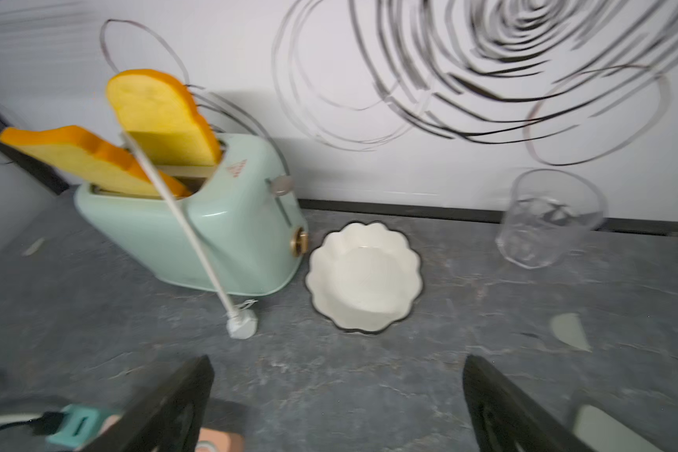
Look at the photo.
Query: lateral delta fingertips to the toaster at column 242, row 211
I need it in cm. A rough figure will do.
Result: 9 cm left.
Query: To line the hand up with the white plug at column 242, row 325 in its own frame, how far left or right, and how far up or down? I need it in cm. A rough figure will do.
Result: 11 cm left, then 15 cm down.
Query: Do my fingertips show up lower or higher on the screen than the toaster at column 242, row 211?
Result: Lower.
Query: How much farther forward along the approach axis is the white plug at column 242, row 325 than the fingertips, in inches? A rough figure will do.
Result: About 6 in.
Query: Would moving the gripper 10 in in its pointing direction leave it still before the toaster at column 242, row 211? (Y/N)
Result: N
